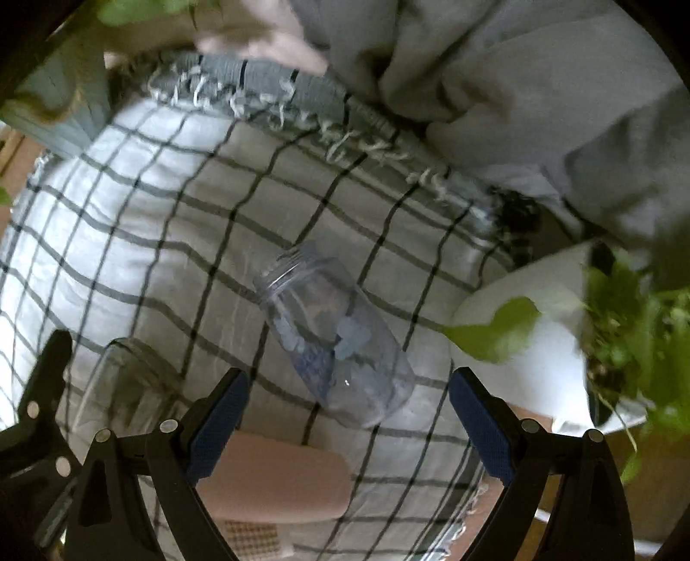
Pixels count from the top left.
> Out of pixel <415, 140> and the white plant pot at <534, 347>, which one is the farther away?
Looks like pixel <415, 140>.
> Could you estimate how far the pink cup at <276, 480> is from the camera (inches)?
The depth is 5 inches.
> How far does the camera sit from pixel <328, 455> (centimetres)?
The depth is 16 centimetres.
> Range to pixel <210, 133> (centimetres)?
22 centimetres, roughly.
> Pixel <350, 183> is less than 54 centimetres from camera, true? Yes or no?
Yes.
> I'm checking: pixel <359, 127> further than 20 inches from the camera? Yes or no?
No.
